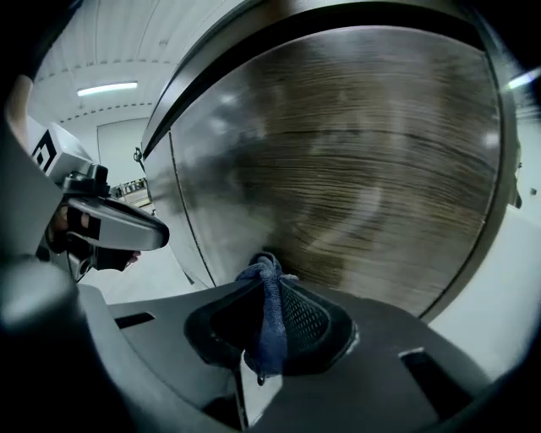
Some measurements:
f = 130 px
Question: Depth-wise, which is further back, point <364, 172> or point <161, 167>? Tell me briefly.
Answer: The farther one is point <161, 167>.

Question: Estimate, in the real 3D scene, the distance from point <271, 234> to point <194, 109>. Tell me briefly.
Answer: It comes to 0.182m.

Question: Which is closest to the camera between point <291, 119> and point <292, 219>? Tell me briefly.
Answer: That's point <291, 119>.

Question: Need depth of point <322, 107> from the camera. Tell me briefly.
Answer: Its depth is about 0.062m.

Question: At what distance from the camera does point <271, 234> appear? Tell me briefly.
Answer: Looks like 0.125m.

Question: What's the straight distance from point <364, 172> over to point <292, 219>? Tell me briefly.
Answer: The distance is about 0.064m.

